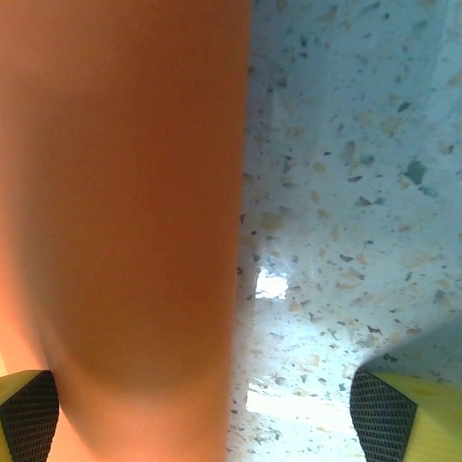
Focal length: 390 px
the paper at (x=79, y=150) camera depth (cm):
7.4
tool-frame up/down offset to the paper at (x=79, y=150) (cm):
5.5 up
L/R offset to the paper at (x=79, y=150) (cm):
2.4 left
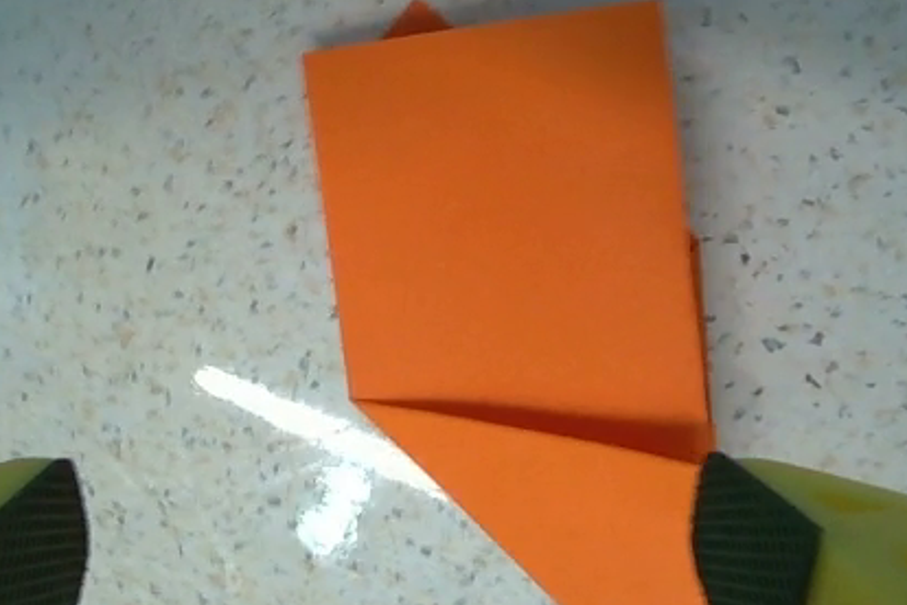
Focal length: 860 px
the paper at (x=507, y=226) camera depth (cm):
20.7
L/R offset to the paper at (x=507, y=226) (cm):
2.9 right
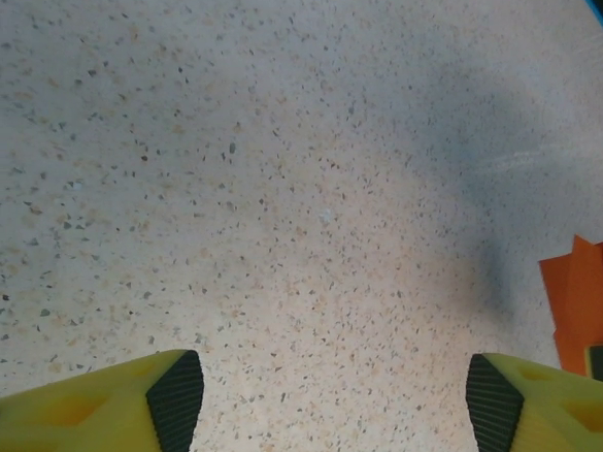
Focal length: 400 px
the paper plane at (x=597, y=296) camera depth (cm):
25.2
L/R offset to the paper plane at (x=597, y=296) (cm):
16.7 right
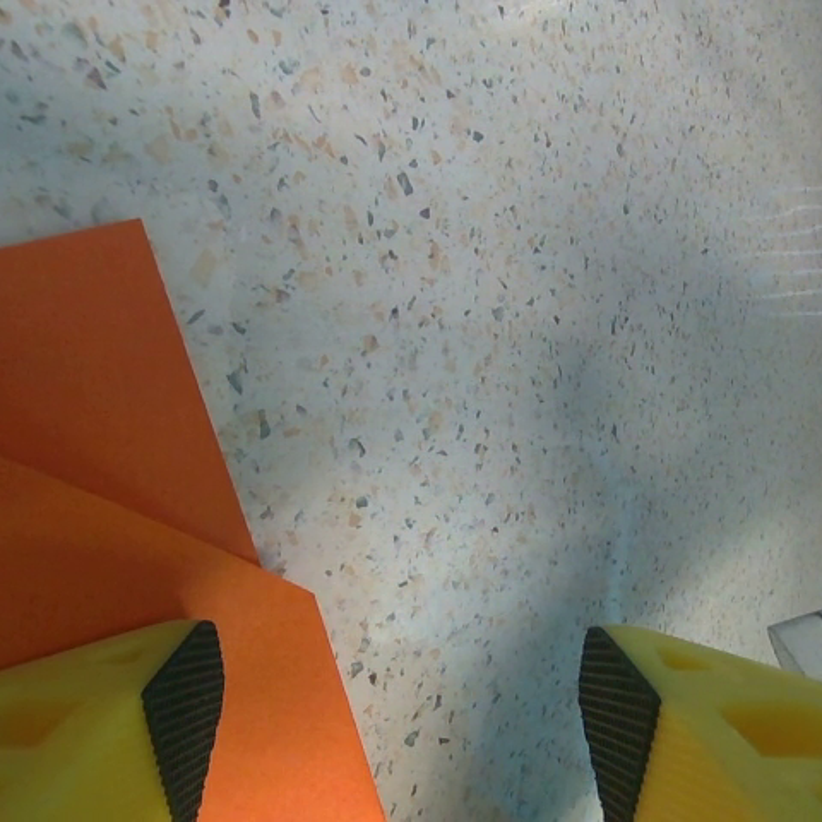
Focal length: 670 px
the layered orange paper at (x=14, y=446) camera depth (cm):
7.7
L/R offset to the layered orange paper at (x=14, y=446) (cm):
4.5 left
